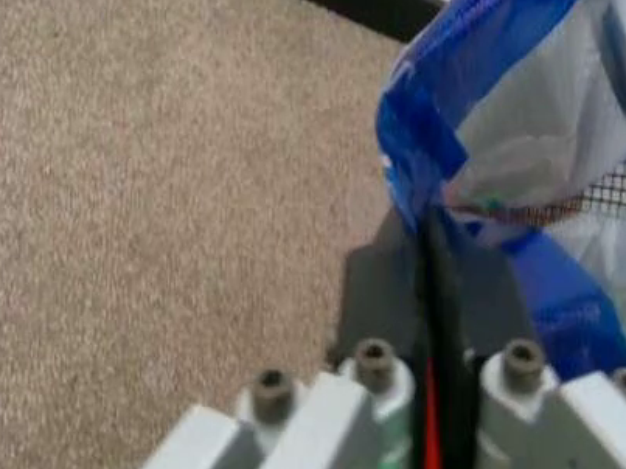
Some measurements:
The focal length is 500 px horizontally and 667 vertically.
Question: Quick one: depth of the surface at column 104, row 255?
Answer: It's about 33.5 cm away.

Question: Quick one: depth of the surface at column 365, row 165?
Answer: It's about 45.4 cm away.

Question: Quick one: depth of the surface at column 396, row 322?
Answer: It's about 9.7 cm away.

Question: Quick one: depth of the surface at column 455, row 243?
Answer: It's about 11.6 cm away.

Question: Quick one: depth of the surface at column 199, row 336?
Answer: It's about 33.9 cm away.

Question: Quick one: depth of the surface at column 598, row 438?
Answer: It's about 6.3 cm away.

